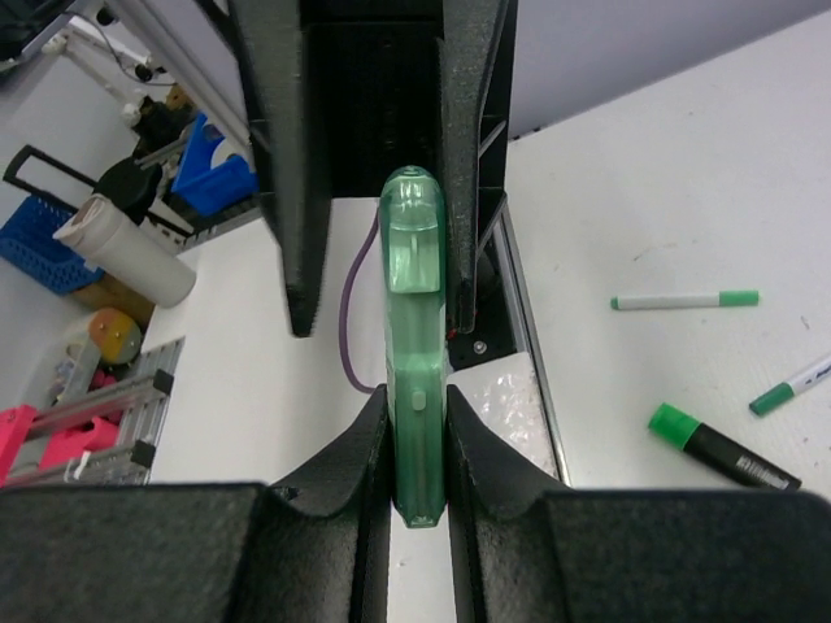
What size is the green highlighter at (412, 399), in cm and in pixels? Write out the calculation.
Actual size: about 7.8 cm
Edge pixels: (411, 166), (414, 527)
Size in the image = sqrt((414 - 411)^2 + (527 - 166)^2) = 361 px
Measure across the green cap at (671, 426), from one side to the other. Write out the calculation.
Actual size: about 2.5 cm
Edge pixels: (664, 437), (682, 411)
Size in the image = sqrt((682 - 664)^2 + (437 - 411)^2) = 32 px
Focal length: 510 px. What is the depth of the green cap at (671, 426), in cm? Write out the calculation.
Distance from the camera = focal length * actual size / size in the image = 510 * 2.5 / 32 = 39.8 cm
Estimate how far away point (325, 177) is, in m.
0.14
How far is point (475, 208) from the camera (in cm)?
10.5
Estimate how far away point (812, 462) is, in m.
0.36
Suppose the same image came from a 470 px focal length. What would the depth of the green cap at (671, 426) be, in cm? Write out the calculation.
Distance from the camera = focal length * actual size / size in the image = 470 * 2.5 / 32 = 36.7 cm
